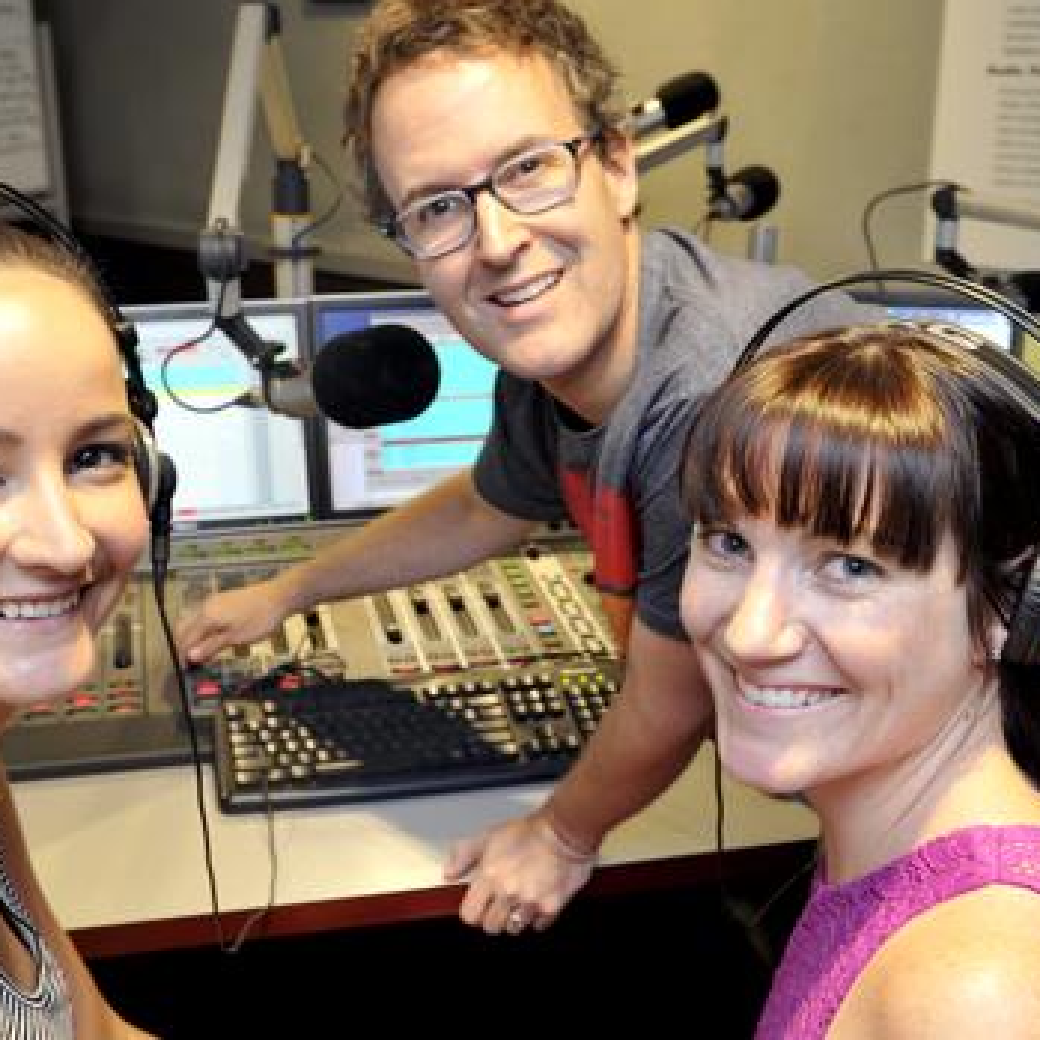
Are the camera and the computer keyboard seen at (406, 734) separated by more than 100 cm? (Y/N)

Y.

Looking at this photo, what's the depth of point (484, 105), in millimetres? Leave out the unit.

1453

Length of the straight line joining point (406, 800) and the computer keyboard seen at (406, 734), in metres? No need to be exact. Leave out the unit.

0.07

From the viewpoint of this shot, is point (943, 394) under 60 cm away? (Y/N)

N.

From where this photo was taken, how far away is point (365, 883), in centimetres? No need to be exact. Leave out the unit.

151

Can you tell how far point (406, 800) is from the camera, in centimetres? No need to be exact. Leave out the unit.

161

